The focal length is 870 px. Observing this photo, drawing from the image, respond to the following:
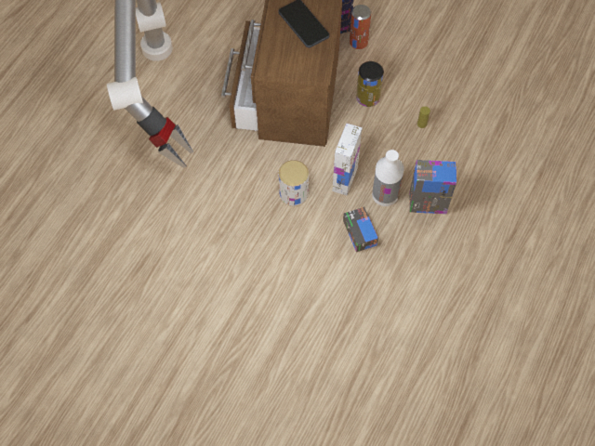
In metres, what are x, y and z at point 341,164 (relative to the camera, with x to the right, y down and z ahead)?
(0.107, -0.141, 2.106)

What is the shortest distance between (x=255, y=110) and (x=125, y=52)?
1.196ft

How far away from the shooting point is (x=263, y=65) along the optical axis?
6.864 ft

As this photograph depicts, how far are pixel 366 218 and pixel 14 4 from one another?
1.23 meters

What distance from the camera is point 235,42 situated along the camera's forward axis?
2458 mm

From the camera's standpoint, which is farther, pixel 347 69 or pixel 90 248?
pixel 347 69

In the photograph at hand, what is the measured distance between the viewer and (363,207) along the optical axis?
2.17m

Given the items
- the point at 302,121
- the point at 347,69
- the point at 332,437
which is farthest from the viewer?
the point at 347,69

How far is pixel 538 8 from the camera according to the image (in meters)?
2.51

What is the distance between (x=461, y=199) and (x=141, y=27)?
0.95 metres

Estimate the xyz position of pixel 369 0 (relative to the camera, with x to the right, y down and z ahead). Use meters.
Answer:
(0.210, -0.649, 2.528)

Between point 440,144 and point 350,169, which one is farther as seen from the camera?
point 440,144

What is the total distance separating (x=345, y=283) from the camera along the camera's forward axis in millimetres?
2116

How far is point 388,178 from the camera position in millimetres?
2095

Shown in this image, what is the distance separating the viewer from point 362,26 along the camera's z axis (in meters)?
2.35

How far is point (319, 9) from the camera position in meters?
2.17

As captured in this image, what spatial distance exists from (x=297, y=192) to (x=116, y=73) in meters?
0.52
